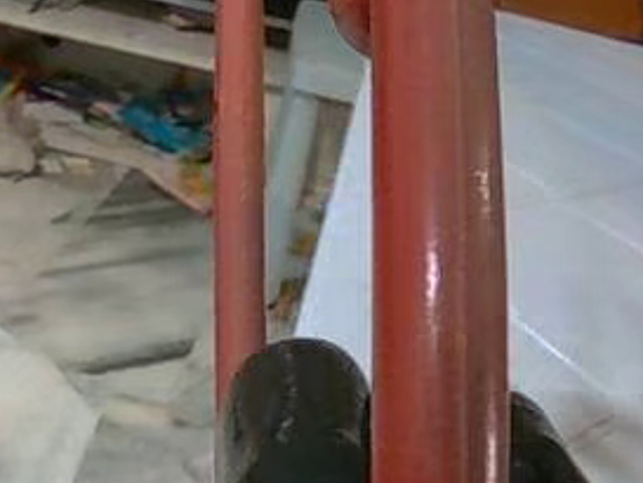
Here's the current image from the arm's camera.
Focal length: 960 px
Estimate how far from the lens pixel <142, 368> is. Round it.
1.37 metres
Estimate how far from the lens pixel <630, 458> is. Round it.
0.23 metres
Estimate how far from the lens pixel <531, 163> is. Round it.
0.44 metres
